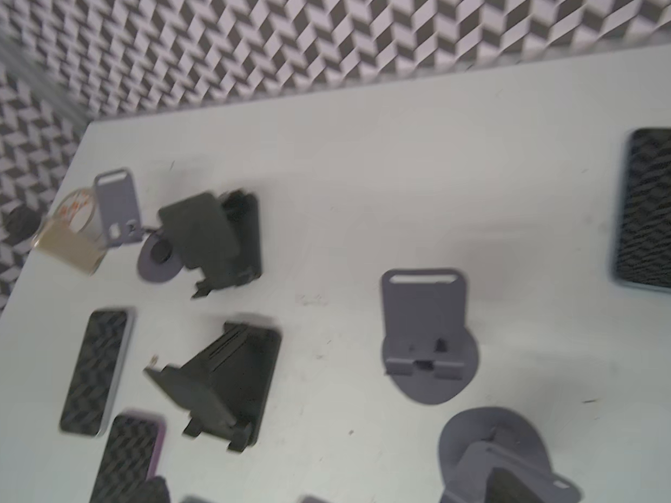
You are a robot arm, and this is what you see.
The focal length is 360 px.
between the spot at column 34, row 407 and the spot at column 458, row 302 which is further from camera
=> The spot at column 34, row 407 is further away.
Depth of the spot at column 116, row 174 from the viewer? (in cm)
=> 40.8 cm, roughly.
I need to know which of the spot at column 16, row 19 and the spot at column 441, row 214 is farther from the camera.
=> That would be the spot at column 16, row 19.
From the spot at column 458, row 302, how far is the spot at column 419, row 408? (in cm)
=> Best guess: 11.9 cm.
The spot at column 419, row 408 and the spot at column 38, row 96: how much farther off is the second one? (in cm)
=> Close to 30.4 cm.
